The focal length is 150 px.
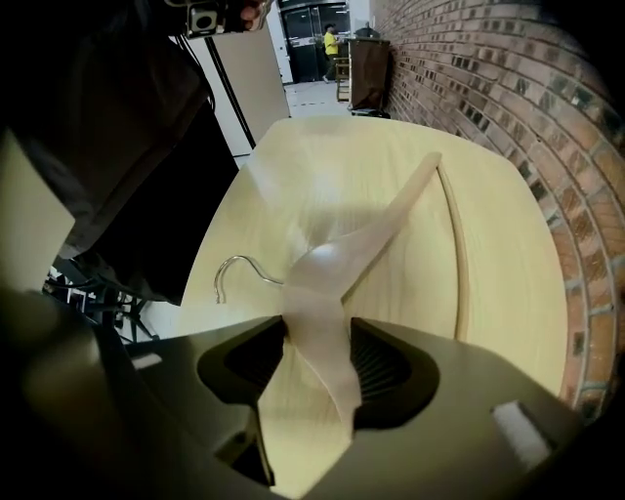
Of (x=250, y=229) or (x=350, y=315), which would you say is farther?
(x=250, y=229)

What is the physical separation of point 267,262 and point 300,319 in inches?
2.54

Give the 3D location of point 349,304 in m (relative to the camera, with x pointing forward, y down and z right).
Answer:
(0.110, 0.046, 0.026)

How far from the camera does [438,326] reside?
0.099 meters

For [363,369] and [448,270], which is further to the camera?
[448,270]

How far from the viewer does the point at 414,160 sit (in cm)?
17.6

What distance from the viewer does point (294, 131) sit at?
23.0 cm

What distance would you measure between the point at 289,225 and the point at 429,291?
0.490 ft

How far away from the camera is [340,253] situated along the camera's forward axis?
0.117 metres

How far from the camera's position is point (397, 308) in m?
0.109

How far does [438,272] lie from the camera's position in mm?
116

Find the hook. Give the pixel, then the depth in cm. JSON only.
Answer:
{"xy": [237, 258], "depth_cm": 14.4}

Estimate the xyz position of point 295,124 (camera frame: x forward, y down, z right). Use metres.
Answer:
(0.241, -0.237, -0.041)

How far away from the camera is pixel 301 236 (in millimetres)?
146

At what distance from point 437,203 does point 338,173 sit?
128 mm

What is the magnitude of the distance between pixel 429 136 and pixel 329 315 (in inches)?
13.50

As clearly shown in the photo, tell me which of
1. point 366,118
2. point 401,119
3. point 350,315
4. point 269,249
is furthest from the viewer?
point 401,119

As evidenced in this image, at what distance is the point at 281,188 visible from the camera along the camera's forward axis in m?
0.175
